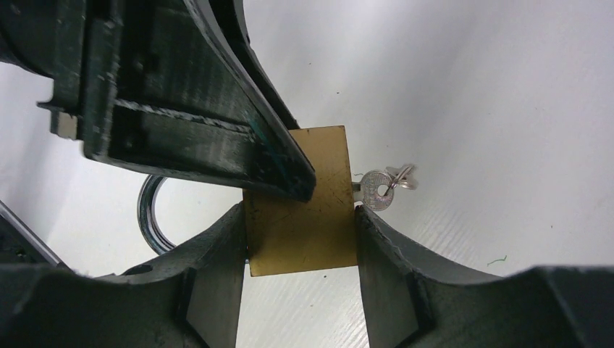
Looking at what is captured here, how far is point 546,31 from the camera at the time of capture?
251mm

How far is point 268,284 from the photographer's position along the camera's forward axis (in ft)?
1.06

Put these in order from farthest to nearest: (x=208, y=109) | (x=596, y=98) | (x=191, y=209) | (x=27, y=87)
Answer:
(x=27, y=87) > (x=191, y=209) > (x=596, y=98) > (x=208, y=109)

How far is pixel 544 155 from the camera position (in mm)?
250

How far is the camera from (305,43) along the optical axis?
313 mm

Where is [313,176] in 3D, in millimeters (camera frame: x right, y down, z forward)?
(4, 1, 131)

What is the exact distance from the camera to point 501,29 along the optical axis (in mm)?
260

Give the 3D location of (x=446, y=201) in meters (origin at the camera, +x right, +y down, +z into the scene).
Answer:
(0.123, 0.023, 0.273)

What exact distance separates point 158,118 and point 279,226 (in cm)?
6.7

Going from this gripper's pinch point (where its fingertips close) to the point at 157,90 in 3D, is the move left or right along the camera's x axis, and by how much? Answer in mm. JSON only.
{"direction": "left", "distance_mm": 55}

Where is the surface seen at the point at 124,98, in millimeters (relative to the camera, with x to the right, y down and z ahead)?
(-66, -28, 113)

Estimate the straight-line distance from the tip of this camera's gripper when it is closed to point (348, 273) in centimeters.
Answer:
17.3

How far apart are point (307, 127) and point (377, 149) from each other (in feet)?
0.24

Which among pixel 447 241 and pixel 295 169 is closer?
pixel 295 169

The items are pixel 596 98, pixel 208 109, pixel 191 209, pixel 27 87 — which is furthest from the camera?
pixel 27 87

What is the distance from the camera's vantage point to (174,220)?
360 mm

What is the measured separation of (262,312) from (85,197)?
27.9cm

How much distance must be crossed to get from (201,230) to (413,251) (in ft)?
0.99

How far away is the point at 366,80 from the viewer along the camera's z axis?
0.966 feet

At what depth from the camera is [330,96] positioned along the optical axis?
0.30 meters

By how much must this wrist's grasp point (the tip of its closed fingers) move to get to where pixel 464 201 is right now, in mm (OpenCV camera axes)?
(138, 6, 118)

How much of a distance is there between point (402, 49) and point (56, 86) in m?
0.26

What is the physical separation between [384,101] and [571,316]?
0.27m

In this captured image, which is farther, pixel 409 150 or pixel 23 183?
pixel 23 183

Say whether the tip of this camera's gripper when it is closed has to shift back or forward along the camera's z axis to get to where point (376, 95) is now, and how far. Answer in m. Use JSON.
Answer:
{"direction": "forward", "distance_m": 0.142}

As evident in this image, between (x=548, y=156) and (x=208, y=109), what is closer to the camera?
(x=208, y=109)

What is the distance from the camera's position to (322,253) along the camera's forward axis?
142 millimetres
